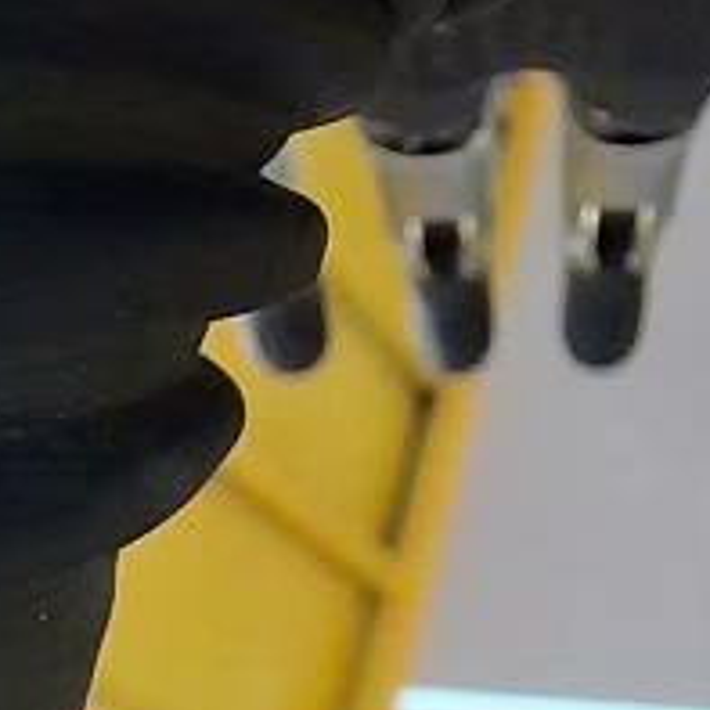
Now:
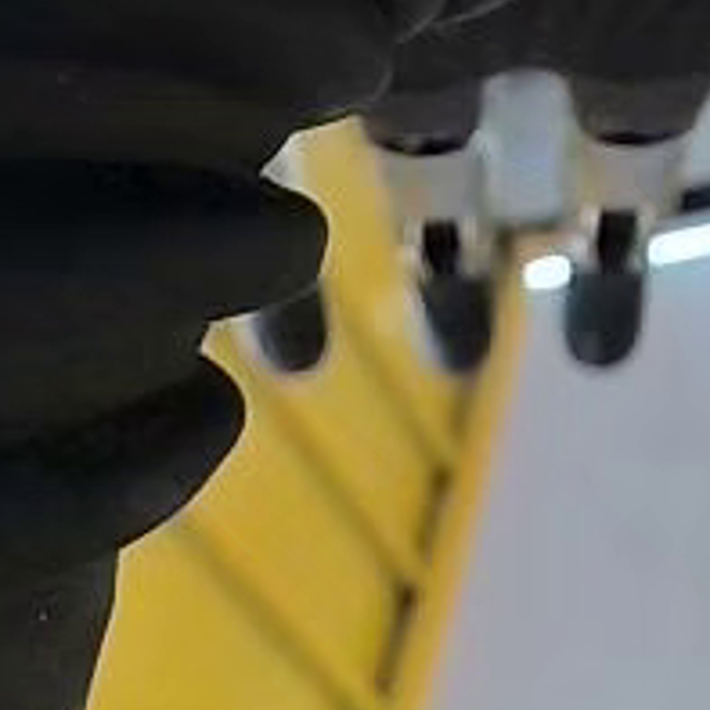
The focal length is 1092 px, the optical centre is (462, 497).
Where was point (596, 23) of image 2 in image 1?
on the gripper
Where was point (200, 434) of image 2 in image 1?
on the gripper
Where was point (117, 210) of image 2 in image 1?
on the gripper
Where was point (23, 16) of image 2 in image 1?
on the gripper
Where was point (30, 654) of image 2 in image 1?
on the gripper
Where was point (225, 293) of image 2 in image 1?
on the gripper
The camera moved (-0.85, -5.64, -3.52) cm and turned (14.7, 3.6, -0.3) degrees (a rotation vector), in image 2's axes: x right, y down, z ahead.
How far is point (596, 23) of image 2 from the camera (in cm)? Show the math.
In image 1: it moves with the camera, so can't triangulate
Estimated depth ≈ 8.9 cm
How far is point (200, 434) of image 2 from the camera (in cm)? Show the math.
In image 1: it moves with the camera, so can't triangulate
Estimated depth ≈ 6.8 cm
